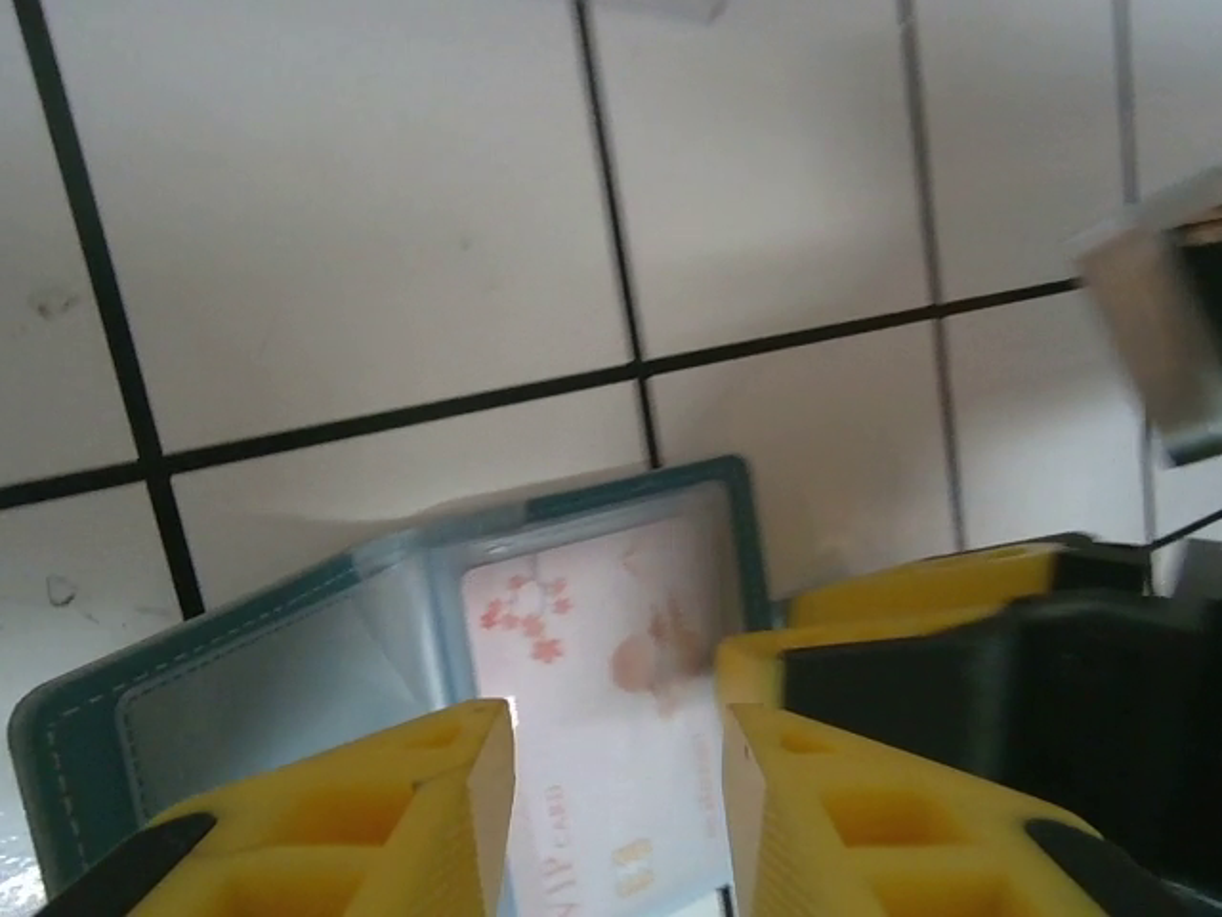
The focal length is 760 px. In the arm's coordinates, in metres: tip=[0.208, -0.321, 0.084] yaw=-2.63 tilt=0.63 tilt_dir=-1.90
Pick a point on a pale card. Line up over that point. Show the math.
Pale card: pixel (611, 610)
Where the gripper would land: (453, 614)
Error right in the picture: about 0.035 m
Error up in the picture: about -0.003 m
Picture right, in the arm's axes = (cos(yaw), sin(yaw)) = (cos(-2.63), sin(-2.63)) = (-0.872, -0.490)
Picture up, in the arm's axes = (-sin(yaw), cos(yaw)) = (0.490, -0.872)
Move = error right * picture right + error up * picture up = 0.035 * (-0.872, -0.490) + (-0.003) * (0.490, -0.872) = (-0.032, -0.015) m
New position = tip + move = (0.208, -0.321) + (-0.032, -0.015) = (0.176, -0.336) m
Length of the move = sqrt((-0.032)^2 + (-0.015)^2) = 0.035 m
Lined up before the move (within 0.02 m)? 0.035 >= 0.02, so no
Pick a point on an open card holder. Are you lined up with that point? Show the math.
Open card holder: pixel (268, 669)
Where the gripper would land: (453, 614)
Error right in the picture: about -0.035 m
Error up in the picture: about -0.005 m
Picture right, in the arm's axes = (cos(yaw), sin(yaw)) = (cos(-2.63), sin(-2.63)) = (-0.872, -0.490)
Picture up, in the arm's axes = (-sin(yaw), cos(yaw)) = (0.490, -0.872)
Move = error right * picture right + error up * picture up = -0.035 * (-0.872, -0.490) + (-0.005) * (0.490, -0.872) = (0.028, 0.022) m
New position = tip + move = (0.208, -0.321) + (0.028, 0.022) = (0.236, -0.299) m
Length of the move = sqrt(0.028^2 + 0.022^2) = 0.036 m
Lined up (within 0.02 m)? 0.036 >= 0.02, so no
